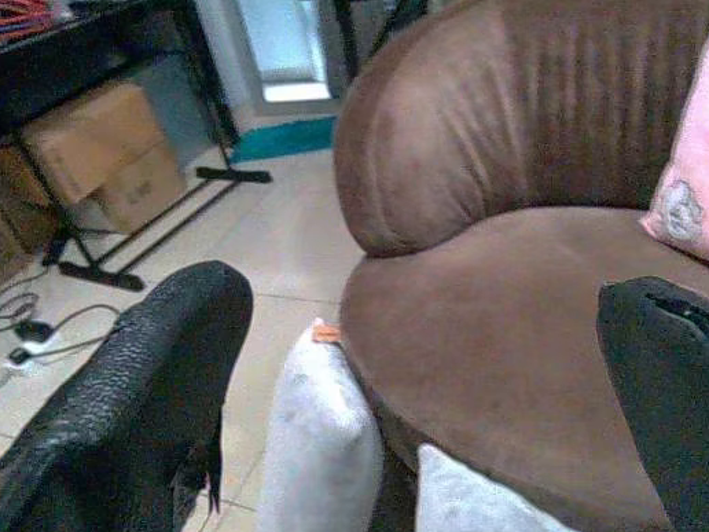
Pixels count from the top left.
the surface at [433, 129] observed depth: 85.8 cm
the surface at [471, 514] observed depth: 57.8 cm
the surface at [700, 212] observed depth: 68.5 cm
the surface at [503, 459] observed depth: 60.7 cm
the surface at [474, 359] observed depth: 68.0 cm
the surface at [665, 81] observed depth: 79.3 cm
